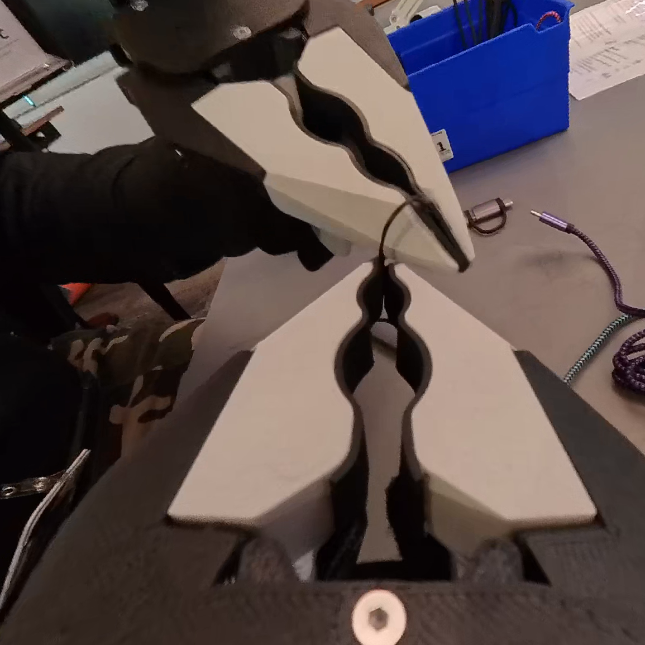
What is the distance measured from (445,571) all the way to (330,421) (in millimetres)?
150

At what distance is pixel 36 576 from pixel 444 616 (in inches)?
2.00

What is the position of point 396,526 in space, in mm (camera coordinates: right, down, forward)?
(37, 97, 213)

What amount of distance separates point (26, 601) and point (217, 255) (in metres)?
0.296

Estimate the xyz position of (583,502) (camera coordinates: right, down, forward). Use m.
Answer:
(0.038, 0.026, 0.062)

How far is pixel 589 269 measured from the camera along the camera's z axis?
0.264 m

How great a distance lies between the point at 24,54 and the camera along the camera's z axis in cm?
69.4

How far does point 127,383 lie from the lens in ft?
1.476

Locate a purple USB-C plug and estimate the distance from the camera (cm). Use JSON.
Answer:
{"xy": [554, 222], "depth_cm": 27.9}

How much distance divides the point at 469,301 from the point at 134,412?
0.303 m

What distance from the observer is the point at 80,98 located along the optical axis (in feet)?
14.384

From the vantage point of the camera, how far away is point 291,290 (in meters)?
0.410

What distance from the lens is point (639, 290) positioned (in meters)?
0.236

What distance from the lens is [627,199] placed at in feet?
0.956

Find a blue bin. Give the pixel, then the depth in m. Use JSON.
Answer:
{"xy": [487, 86], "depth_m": 0.366}

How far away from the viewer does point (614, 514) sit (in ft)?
0.196
